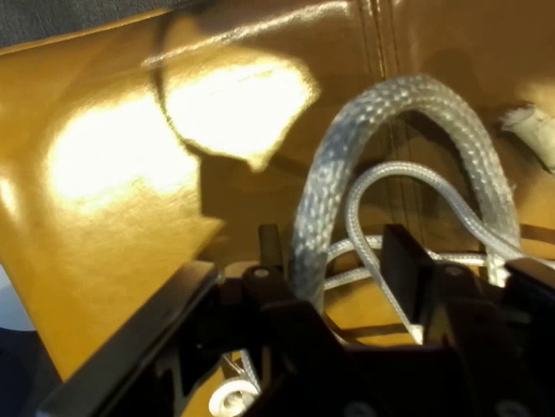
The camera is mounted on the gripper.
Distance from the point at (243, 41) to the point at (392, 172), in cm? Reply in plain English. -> The estimated distance from the point at (243, 41) to the point at (392, 172) is 9 cm.
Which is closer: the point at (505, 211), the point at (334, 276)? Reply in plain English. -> Of the two, the point at (505, 211) and the point at (334, 276), the one nearest the camera is the point at (505, 211).
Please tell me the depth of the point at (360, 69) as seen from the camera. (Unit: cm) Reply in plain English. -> Relative to the camera, the point at (360, 69) sits at a depth of 19 cm.
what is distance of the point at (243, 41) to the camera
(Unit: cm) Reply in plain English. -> The point at (243, 41) sits 19 cm from the camera.
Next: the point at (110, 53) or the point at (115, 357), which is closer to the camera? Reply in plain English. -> In the comparison between the point at (110, 53) and the point at (115, 357), the closer to the camera is the point at (115, 357).
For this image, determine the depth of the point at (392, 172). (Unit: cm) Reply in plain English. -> The camera's distance to the point at (392, 172) comes out to 19 cm.
